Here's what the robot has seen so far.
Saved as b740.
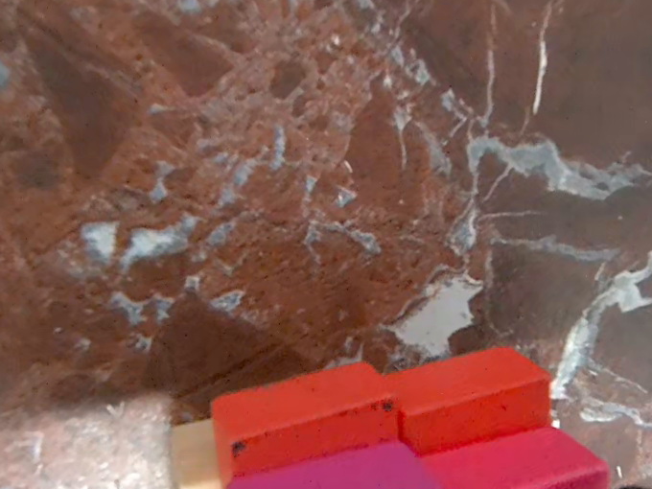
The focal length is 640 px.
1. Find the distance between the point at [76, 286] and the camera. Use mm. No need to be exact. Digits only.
114
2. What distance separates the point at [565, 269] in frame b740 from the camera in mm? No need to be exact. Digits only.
149
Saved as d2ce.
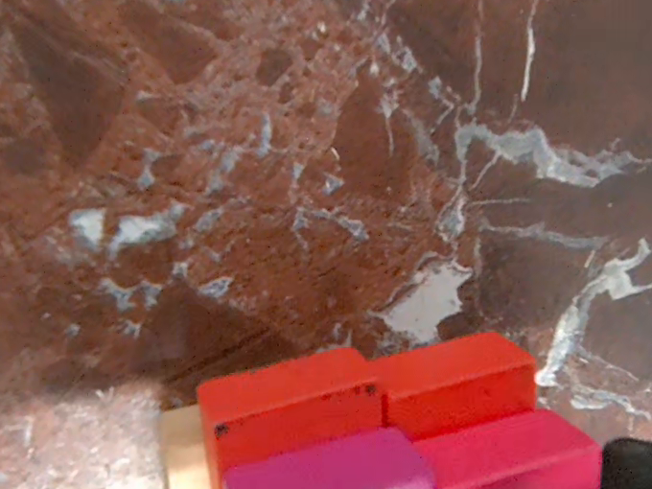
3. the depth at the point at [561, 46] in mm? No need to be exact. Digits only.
139
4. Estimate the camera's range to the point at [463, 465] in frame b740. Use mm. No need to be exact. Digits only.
106
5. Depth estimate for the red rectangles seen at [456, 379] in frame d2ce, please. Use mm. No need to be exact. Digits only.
113
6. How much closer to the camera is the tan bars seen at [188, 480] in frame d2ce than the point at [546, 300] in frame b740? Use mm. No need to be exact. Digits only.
35
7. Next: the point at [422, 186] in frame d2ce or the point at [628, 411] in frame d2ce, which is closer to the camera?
point at [422, 186] in frame d2ce
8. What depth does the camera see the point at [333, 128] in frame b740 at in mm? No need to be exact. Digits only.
124
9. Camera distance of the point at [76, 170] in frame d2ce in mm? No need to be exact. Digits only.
112
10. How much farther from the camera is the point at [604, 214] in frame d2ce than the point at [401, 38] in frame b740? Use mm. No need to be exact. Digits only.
27
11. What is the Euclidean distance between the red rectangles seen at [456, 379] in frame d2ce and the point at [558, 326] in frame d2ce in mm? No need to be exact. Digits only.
53
